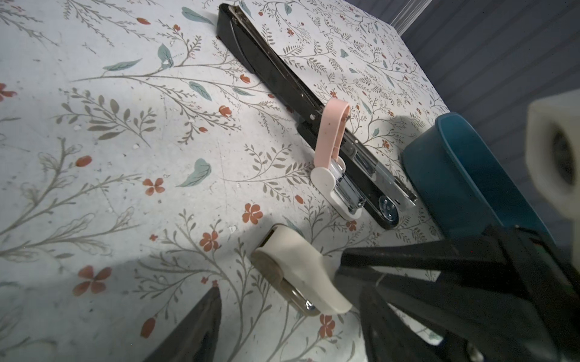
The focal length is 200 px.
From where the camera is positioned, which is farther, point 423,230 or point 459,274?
point 423,230

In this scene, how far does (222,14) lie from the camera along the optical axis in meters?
0.208

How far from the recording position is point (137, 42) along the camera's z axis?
0.567 feet

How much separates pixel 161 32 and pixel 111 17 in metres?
0.036

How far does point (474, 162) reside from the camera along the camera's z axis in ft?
1.145

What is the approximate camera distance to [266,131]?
20.3cm

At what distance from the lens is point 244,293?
0.442ft

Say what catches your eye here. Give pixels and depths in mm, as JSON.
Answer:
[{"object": "blue tub", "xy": [464, 178], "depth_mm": 238}, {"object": "floral counter", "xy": [109, 157], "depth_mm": 129}, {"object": "long black stapler", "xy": [275, 82], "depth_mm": 214}, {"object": "opened pink-and-white stapler", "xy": [328, 147], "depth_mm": 173}]

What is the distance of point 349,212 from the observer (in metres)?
0.201

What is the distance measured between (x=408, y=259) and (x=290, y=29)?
13.19 inches

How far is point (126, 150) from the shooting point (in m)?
0.135

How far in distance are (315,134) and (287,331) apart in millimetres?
169

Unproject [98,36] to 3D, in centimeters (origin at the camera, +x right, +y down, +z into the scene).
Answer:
(-14.9, -10.4, 15.7)

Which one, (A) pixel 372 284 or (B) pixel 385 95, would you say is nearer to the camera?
(A) pixel 372 284

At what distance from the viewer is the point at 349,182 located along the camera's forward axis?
0.671ft

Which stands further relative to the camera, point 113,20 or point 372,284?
point 113,20

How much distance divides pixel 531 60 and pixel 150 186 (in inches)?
31.77

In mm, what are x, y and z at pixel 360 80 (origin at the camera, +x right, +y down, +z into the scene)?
(124, -165, 360)
